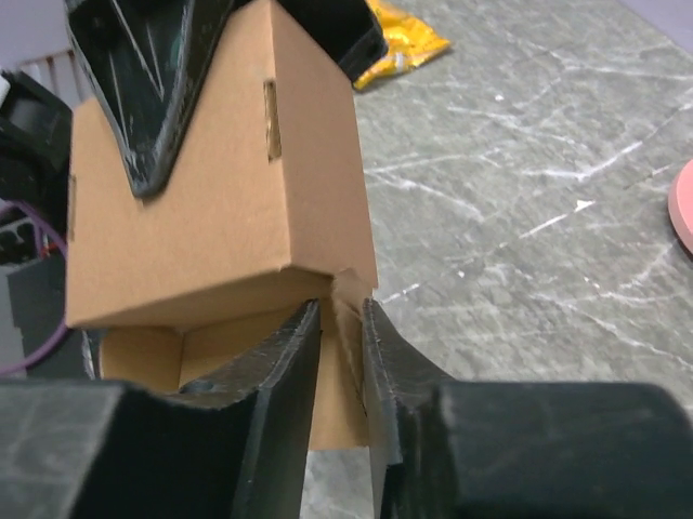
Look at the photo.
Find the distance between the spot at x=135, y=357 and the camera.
The spot at x=135, y=357 sits about 18.8 cm away.
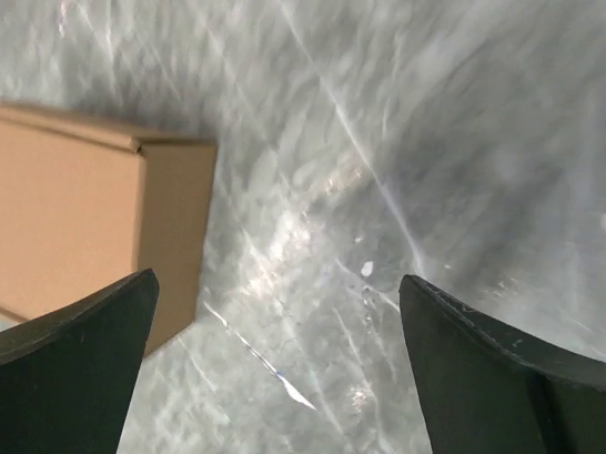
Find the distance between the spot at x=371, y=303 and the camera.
The spot at x=371, y=303 sits about 22.1 cm away.
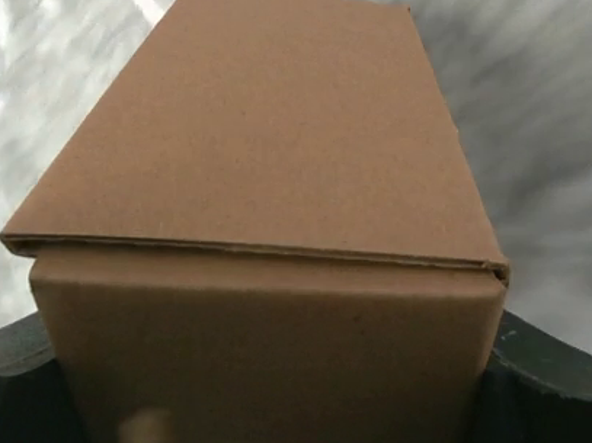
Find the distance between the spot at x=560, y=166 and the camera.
The spot at x=560, y=166 sits about 18.7 cm away.
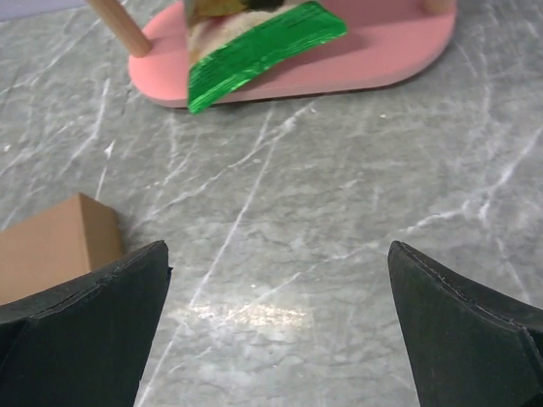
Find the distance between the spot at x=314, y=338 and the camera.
The spot at x=314, y=338 sits about 32.6 cm away.
